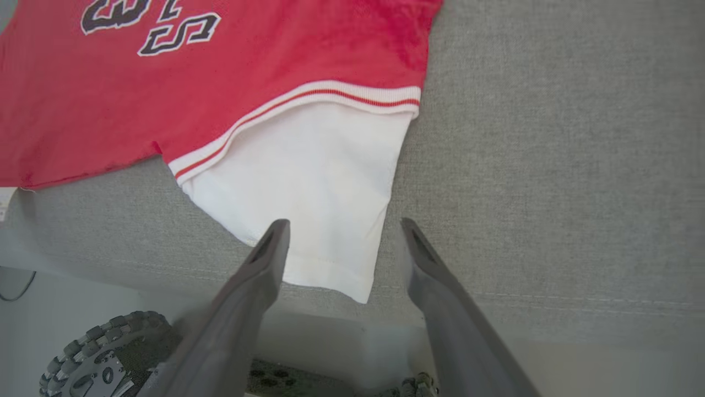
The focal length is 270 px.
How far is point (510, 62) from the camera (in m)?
0.136
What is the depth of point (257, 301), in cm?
7.3
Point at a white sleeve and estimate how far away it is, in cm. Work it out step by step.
Position in the image: (308, 182)
Edge pixels: (215, 164), (386, 207)
Span in pixels = √((386 - 215)² + (207 - 164)²) = 176 px
Physical span ≈ 10.9 cm
Distance = focal length × physical span / span in pixels = 270 × 10.9 / 176 = 16.7 cm
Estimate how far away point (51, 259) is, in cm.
23.9
